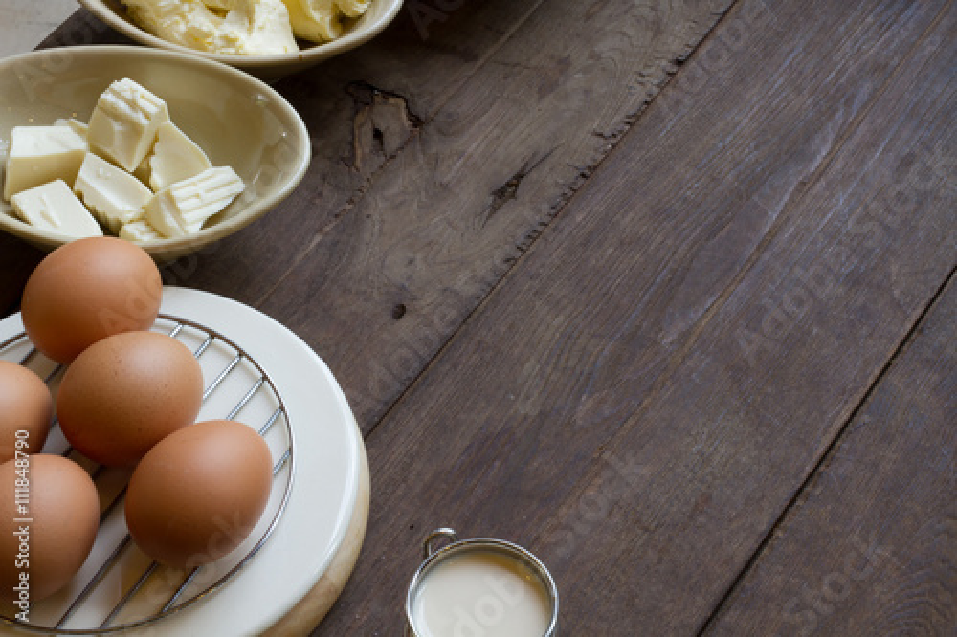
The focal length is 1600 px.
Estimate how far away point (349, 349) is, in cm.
66.0
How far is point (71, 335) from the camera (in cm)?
57.3
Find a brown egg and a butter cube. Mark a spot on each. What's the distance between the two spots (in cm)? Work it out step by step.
Brown egg: pixel (200, 492), depth ≈ 52.3 cm
Butter cube: pixel (192, 201), depth ≈ 66.0 cm
Offset across the image ≈ 10.8 cm
Depth offset = 66.0 - 52.3 = 13.7 cm
Distance = √(offset across the image² + depth offset²) = √(10.8² + 13.7²) = 17.4 cm
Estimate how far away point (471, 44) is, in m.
0.797
